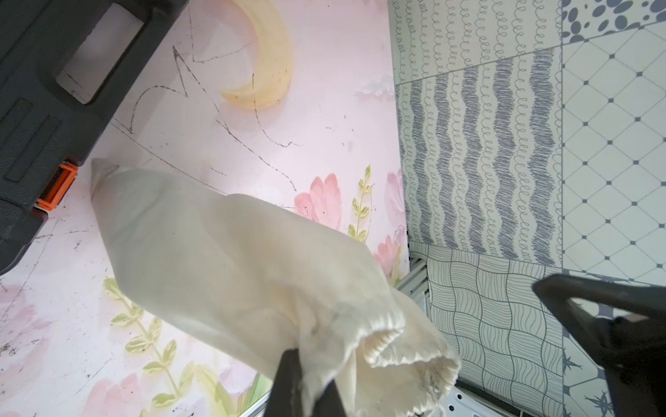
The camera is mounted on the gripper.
Need the farther of pixel 610,115 and pixel 109,354 from the camera. Format: JSON
Answer: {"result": "pixel 610,115"}
Who's farther from the camera here, pixel 546,72 or pixel 225,89? Format: JSON
Answer: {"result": "pixel 546,72"}
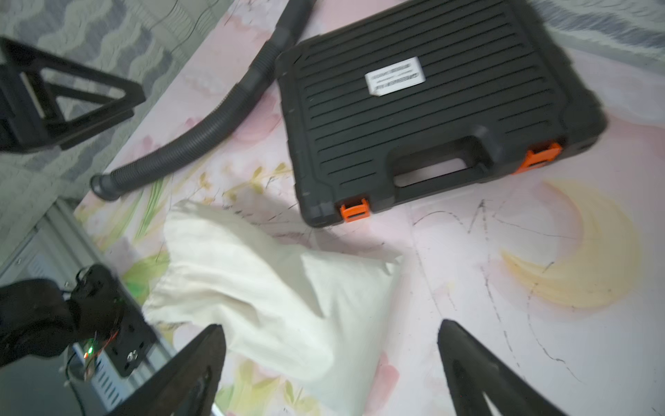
Need the farther of pixel 251,202 and pixel 191,119 from the camera. Format: JSON
Answer: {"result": "pixel 191,119"}
Who's farther from the camera here, pixel 63,158 or pixel 437,252? Format: JSON
Answer: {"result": "pixel 63,158"}
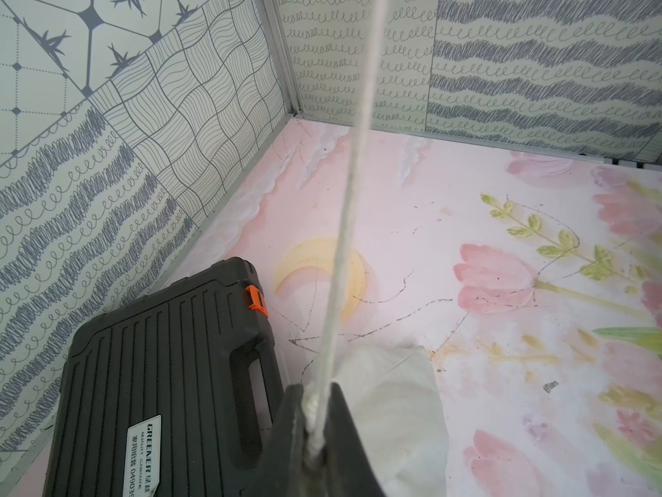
Need the farther of pixel 10,225 and pixel 70,305 from the camera. Format: JSON
Answer: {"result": "pixel 70,305"}
Who's farther from the camera here, pixel 271,319 or pixel 561,101? Format: JSON
Answer: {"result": "pixel 561,101"}
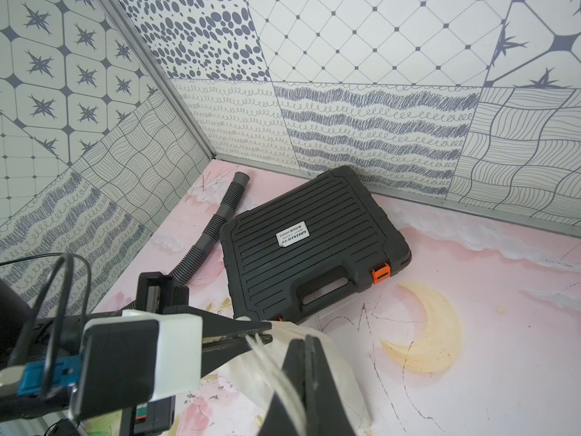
Need the farther of pixel 22,255 and pixel 101,168 from the camera. Format: JSON
Answer: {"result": "pixel 101,168"}
